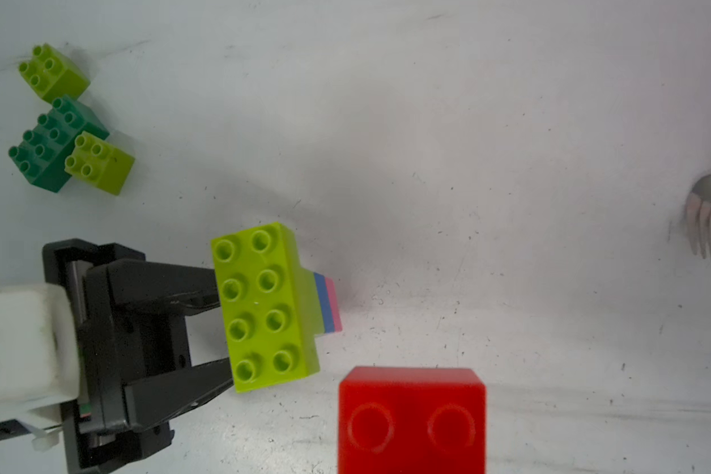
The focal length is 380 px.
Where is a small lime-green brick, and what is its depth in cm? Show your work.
Location: (100, 164)
Edges: (89, 183), (108, 143)
Apparent size = √((108 - 89)² + (183 - 143)²) = 44 px
Physical size ≈ 3.2 cm
Depth = focal length × physical size / apparent size = 380 × 3.2 / 44 = 27.6 cm
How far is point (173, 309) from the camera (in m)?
0.21
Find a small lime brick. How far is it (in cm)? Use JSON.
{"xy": [270, 303], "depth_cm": 16.7}
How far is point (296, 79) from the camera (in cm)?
29.4
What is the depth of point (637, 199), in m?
0.25
